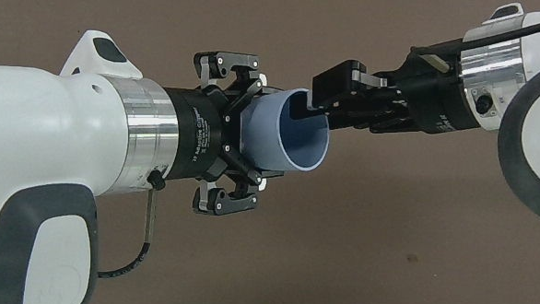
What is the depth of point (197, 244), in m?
0.839
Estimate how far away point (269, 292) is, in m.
0.837
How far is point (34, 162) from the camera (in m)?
0.372
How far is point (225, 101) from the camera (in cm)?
54.8
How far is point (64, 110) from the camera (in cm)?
38.7
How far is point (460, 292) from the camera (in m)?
0.836
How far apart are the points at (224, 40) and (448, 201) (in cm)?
37.4
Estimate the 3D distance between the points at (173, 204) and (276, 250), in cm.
15.1
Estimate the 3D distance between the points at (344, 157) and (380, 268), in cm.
15.6
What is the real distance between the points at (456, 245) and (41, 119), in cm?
61.7
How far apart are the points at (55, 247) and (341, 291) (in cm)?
52.4
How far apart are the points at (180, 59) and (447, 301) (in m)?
0.485
